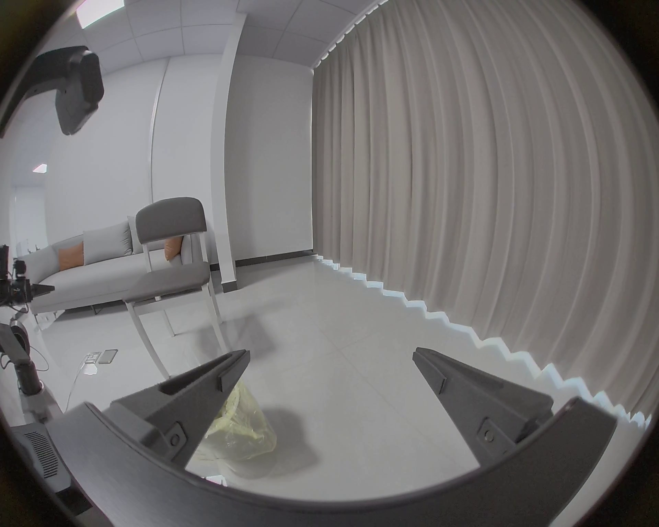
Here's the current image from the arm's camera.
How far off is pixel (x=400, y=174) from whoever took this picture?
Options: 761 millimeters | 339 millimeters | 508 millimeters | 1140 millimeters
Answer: 1140 millimeters
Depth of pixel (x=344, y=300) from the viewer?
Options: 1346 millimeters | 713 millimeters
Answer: 1346 millimeters
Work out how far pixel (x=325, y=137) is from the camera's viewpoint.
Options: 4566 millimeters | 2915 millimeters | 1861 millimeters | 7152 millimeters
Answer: 1861 millimeters
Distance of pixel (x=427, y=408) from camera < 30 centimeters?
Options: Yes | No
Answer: No
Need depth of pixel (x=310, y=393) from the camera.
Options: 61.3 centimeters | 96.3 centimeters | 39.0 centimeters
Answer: 61.3 centimeters
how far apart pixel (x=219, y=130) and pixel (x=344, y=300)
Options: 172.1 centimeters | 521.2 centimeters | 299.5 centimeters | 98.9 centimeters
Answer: 172.1 centimeters
